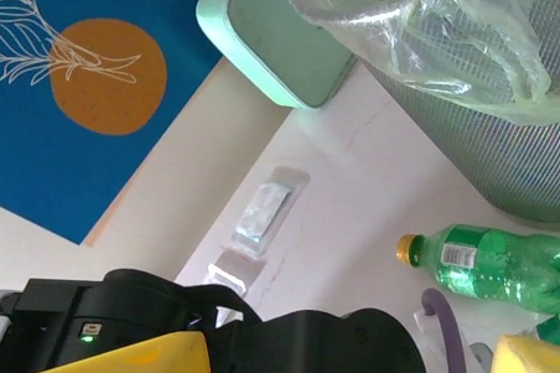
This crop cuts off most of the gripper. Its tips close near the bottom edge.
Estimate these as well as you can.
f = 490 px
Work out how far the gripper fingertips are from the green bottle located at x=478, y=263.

Around 0.322 metres, I'd say.

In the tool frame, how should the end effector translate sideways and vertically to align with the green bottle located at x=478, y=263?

Move the gripper 0.106 metres right and 0.163 metres down.

